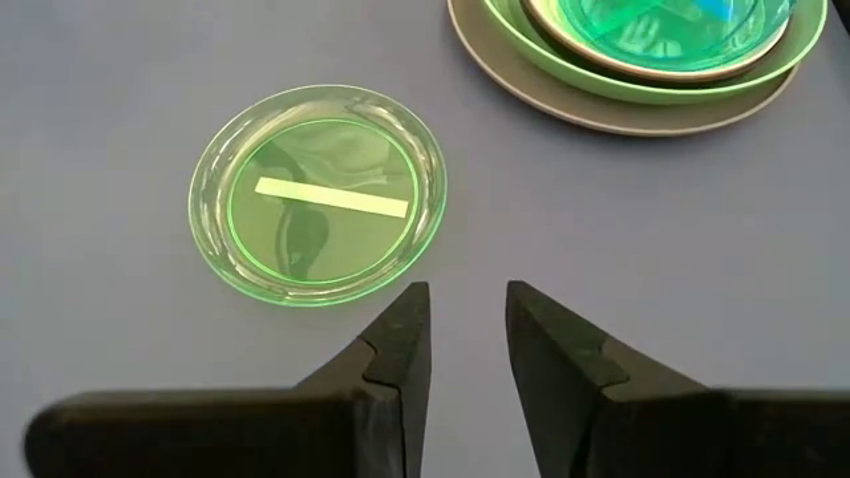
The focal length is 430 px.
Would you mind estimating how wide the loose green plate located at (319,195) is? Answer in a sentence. I'd put it at 6.4 inches.
